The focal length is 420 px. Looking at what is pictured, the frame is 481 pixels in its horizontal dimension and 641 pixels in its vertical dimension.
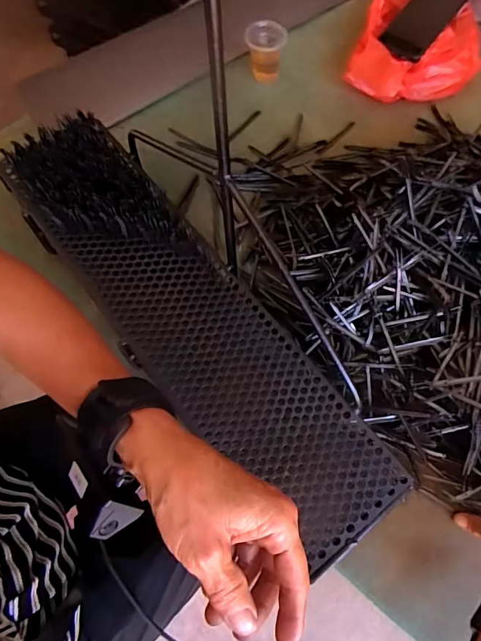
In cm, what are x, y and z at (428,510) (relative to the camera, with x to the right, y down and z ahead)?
(21.4, 21.7, 43.4)

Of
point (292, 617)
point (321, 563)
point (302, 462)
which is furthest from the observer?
point (302, 462)

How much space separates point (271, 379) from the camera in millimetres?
432

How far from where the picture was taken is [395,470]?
14.92 inches

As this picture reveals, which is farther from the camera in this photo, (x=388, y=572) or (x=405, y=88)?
(x=405, y=88)

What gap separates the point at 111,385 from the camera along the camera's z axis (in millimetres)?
246

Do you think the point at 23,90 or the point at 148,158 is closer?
the point at 148,158

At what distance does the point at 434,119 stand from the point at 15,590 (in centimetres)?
82.0

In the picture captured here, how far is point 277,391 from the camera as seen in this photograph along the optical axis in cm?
42.7

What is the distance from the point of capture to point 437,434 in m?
0.451

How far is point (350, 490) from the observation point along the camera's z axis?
37.2 centimetres

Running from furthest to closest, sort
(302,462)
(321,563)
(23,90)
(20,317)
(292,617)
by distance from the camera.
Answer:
(23,90) → (302,462) → (321,563) → (20,317) → (292,617)

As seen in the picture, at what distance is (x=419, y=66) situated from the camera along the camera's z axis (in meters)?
0.685

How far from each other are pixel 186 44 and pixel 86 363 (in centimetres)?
73.1

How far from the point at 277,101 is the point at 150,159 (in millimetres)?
225

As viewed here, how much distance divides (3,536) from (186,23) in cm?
81.9

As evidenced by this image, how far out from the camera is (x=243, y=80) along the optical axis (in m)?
0.738

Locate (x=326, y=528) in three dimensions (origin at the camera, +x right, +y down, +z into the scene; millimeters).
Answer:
(81, 195, 361)

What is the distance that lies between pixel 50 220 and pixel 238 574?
451 mm

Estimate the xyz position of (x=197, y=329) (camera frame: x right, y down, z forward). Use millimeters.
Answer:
(-44, 16, 469)

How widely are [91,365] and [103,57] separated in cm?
71.8

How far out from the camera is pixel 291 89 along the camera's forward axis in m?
0.725

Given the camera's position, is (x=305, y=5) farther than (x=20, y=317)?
Yes
